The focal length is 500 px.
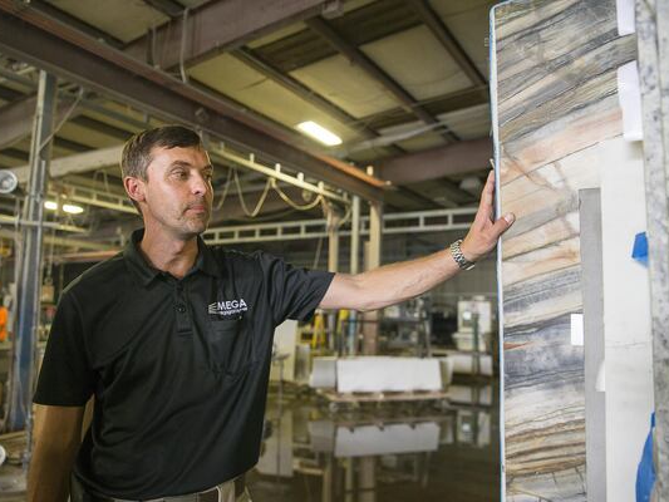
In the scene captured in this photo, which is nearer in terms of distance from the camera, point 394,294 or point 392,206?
point 394,294

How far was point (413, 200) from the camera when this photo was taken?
40.1ft

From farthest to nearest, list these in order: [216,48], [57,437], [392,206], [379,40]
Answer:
[392,206] → [379,40] → [216,48] → [57,437]

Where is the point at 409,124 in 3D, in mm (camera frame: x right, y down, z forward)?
(1149, -1924, 7658)

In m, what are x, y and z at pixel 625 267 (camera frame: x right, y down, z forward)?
(0.54, 0.03, 0.93)

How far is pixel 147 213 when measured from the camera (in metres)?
1.80

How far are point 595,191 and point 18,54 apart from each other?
406 centimetres

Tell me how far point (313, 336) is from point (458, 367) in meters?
3.38

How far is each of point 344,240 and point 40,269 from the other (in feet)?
43.7

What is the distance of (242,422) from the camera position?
1.61 m

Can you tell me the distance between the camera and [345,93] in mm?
6647

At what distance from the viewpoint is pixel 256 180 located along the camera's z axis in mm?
9826

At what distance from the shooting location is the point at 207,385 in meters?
1.59

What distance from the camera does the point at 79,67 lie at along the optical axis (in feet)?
13.3

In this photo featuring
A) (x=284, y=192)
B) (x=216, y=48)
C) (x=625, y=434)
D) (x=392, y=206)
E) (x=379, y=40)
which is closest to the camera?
(x=625, y=434)

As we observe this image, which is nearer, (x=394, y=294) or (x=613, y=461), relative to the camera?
(x=613, y=461)

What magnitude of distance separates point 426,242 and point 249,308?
58.5ft

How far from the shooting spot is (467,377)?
11661mm

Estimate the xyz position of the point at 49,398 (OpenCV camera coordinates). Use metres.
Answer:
(-0.86, 0.44, 1.52)

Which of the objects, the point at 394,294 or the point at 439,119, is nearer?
the point at 394,294

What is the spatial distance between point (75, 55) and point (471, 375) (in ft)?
32.9

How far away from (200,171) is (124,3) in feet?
12.5

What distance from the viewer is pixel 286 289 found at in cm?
182
